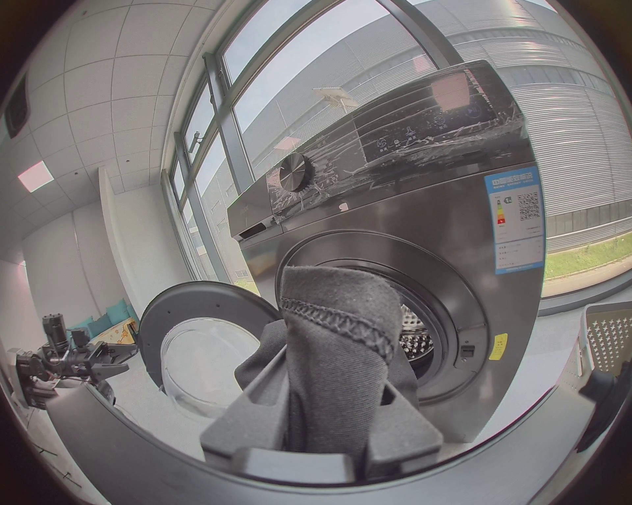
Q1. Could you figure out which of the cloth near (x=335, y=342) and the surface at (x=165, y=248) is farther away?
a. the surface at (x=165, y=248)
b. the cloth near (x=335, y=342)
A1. a

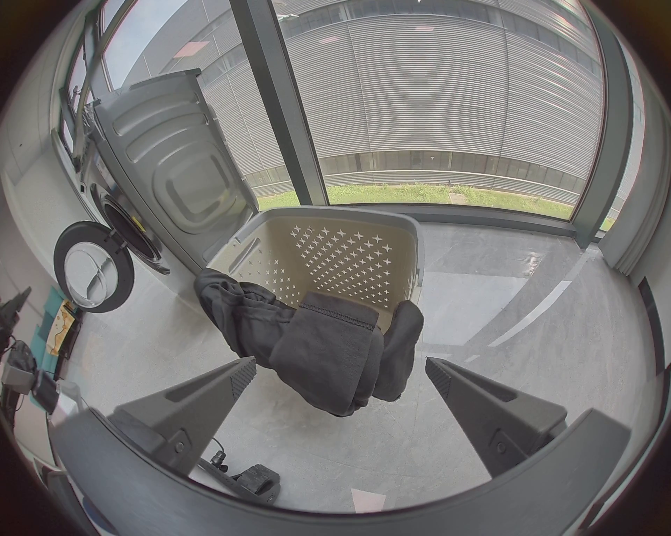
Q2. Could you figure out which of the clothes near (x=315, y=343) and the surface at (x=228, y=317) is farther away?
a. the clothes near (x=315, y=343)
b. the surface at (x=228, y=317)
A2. b

